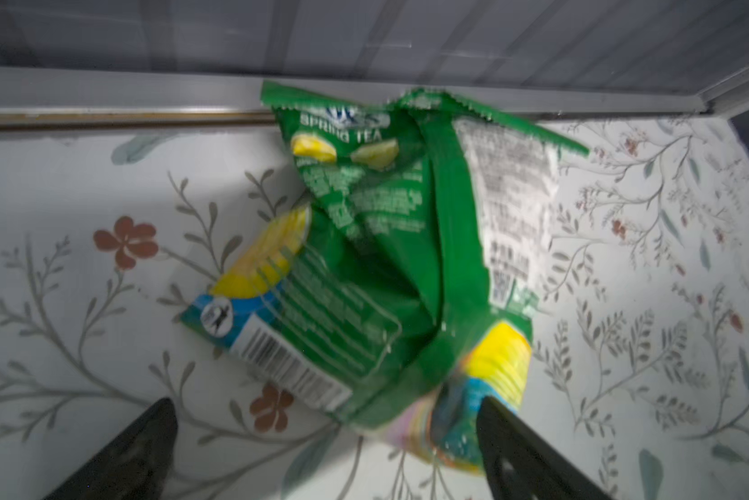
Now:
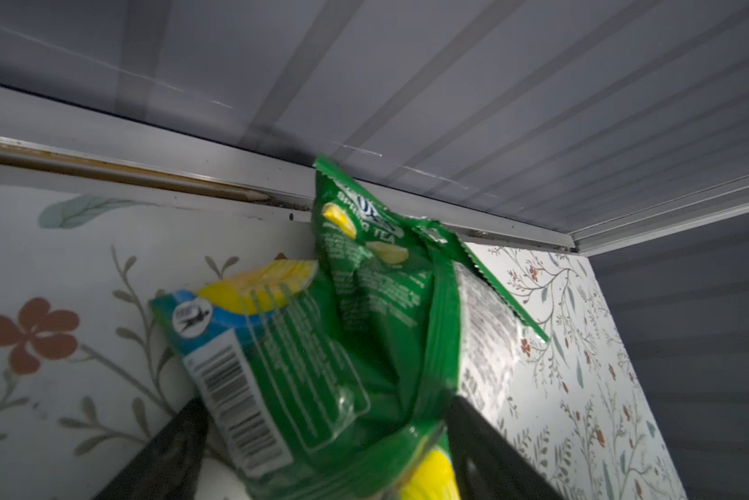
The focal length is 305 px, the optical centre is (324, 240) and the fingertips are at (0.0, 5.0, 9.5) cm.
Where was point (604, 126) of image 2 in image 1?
out of view
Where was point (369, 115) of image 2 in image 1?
[380, 6]
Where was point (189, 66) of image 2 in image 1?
[196, 1]
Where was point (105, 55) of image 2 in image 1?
[128, 13]
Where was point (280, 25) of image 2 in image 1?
out of view
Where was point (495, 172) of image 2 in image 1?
[562, 30]
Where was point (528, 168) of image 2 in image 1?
[608, 11]
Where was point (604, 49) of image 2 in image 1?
out of view
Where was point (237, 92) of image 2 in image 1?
[246, 18]
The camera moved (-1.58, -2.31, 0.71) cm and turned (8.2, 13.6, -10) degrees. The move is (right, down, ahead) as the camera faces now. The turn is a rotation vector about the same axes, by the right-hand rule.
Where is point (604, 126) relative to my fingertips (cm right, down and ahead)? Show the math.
In image 1: out of view, so can't triangulate
Depth ≈ 20.8 cm
Right of the camera ≈ 19.2 cm
Down from the camera ≈ -7.3 cm
Offset = (right, down, depth) - fingertips = (19.2, -7.3, 20.8) - (0.0, 5.0, 9.5) = (19.2, -12.3, 11.3) cm
Is that point where the fingertips would close? no
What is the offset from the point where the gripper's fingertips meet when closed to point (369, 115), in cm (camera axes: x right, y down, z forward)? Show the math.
In image 1: (380, 6)
Lens distortion: small, but non-square pixels can throw off triangulation
Depth ≈ 15.6 cm
Right of the camera ≈ 2.3 cm
Down from the camera ≈ -6.0 cm
Offset = (right, down, depth) - fingertips = (2.3, -6.0, 15.6) - (0.0, 5.0, 9.5) = (2.3, -11.0, 6.1) cm
Is that point where the fingertips would close? no
